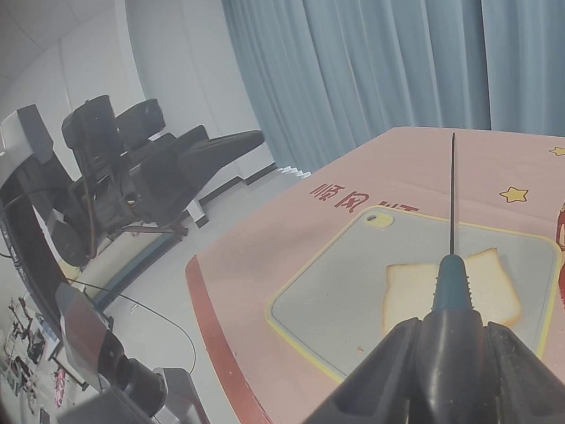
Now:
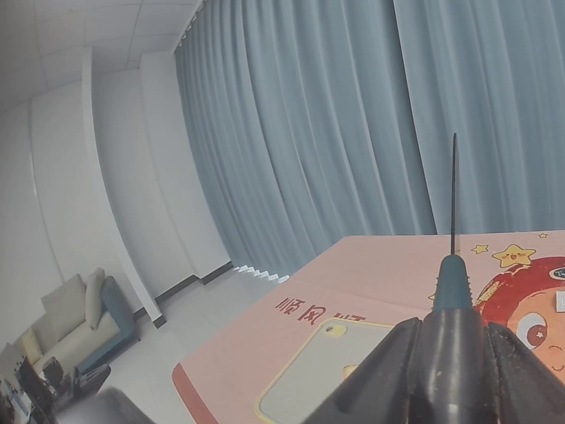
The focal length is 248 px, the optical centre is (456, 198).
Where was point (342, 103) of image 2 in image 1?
out of view
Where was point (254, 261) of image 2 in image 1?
[298, 162]
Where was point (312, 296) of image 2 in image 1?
[353, 182]
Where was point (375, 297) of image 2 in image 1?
[431, 187]
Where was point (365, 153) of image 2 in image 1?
[421, 47]
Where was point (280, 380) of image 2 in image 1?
[301, 277]
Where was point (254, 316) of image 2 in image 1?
[284, 203]
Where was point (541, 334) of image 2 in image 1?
out of view
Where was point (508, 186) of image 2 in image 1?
out of view
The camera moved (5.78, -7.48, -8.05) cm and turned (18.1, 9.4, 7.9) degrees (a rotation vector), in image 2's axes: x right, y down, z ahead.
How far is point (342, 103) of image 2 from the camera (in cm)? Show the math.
In image 1: out of view, so can't triangulate
Depth ~ 112.7 cm
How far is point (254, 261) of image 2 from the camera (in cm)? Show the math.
In image 1: (298, 162)
Lens distortion: too large to triangulate
Depth ~ 206.6 cm
